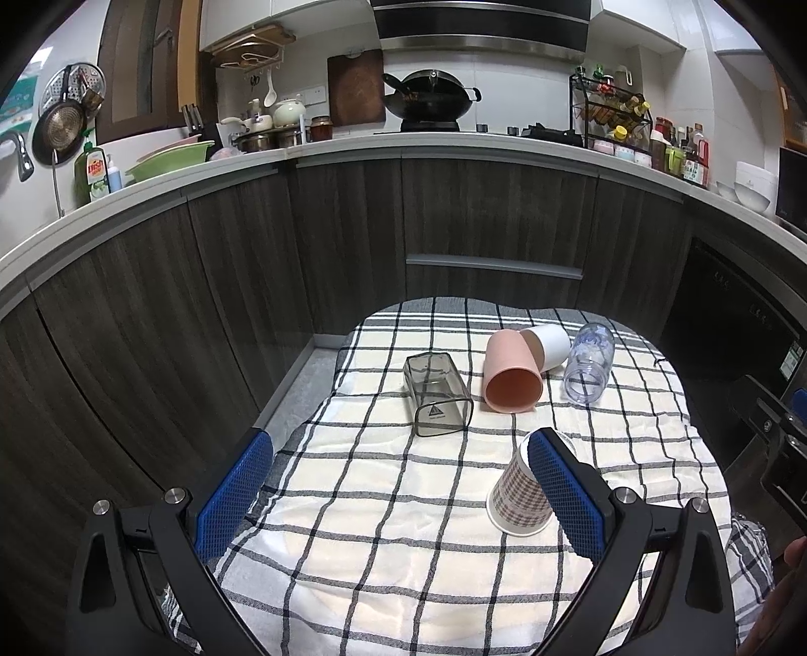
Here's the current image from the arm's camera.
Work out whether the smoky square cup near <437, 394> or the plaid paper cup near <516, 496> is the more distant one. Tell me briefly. the smoky square cup
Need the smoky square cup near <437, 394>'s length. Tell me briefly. Best guess, 10 cm.
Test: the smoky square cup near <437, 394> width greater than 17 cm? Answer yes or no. no
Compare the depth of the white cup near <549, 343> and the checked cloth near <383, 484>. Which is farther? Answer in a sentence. The white cup lies farther out.
